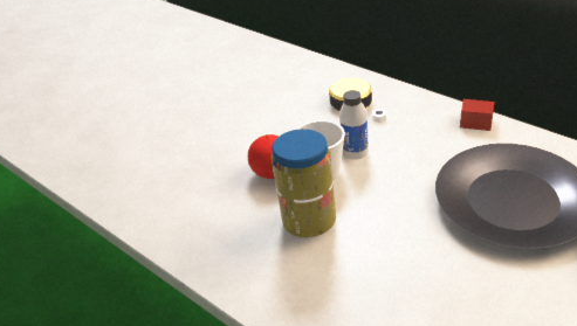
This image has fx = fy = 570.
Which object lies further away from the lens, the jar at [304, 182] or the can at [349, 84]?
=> The can.
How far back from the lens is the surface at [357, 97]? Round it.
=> 92 cm.
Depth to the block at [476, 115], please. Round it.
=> 99 cm.
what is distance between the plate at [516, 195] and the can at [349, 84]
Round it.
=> 41 cm.
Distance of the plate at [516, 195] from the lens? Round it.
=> 86 cm.
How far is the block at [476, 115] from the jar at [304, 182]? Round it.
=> 40 cm.
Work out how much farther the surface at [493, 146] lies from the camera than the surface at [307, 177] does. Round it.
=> 17 cm.
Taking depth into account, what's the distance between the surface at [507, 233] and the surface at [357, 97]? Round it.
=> 32 cm.
